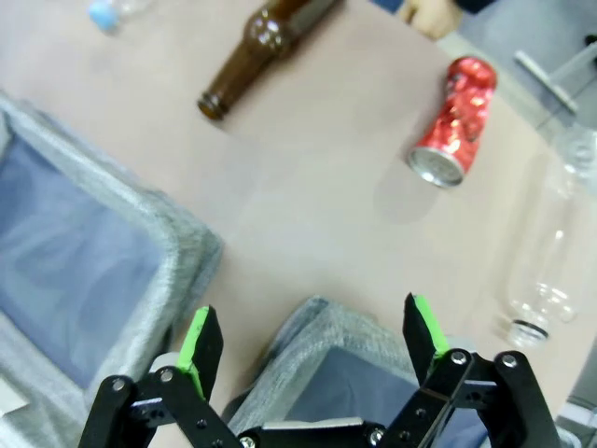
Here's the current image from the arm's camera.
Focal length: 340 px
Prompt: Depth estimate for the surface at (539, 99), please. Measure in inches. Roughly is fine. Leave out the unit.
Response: 51

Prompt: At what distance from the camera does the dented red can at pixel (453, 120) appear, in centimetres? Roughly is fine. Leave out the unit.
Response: 26

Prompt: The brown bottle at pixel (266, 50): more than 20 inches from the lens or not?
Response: No

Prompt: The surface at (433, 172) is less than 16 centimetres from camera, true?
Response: No

